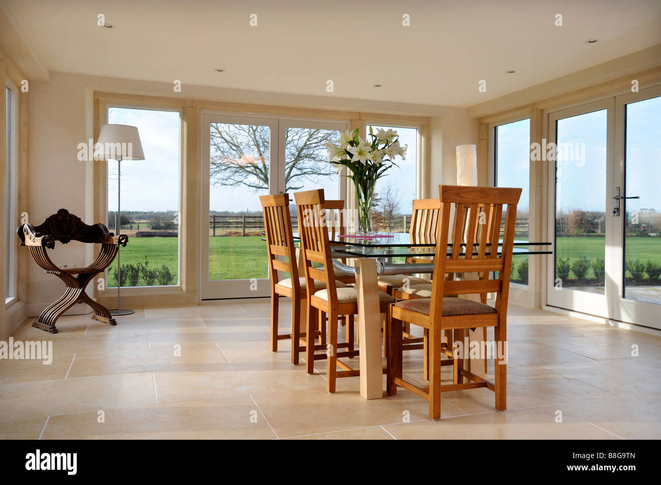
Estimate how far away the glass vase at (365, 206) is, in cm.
356.4
